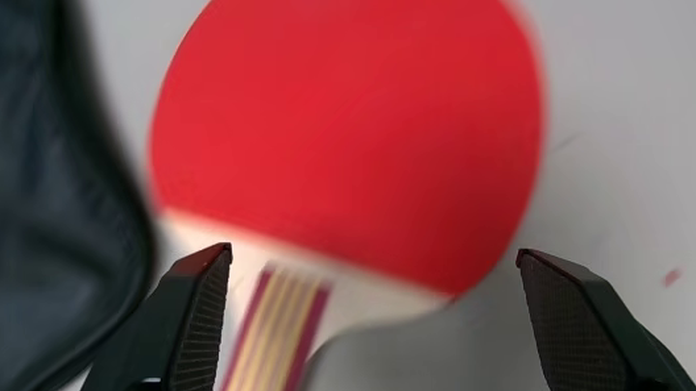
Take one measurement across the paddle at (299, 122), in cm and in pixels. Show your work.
True size ~ 16.8 cm
Edges: (157, 99), (538, 163)
Size in pixels = sqrt((538 - 157)**2 + (163 - 99)**2) = 386 px
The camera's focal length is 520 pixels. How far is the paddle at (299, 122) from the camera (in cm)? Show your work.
Distance from the camera = focal length * true size / size in pixels = 520 * 16.8 / 386 = 22.6 cm
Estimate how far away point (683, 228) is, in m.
0.21
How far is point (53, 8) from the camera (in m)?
0.24
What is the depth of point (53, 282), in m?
0.22
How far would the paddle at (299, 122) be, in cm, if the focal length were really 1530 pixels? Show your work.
Distance from the camera = focal length * true size / size in pixels = 1530 * 16.8 / 386 = 66.6 cm
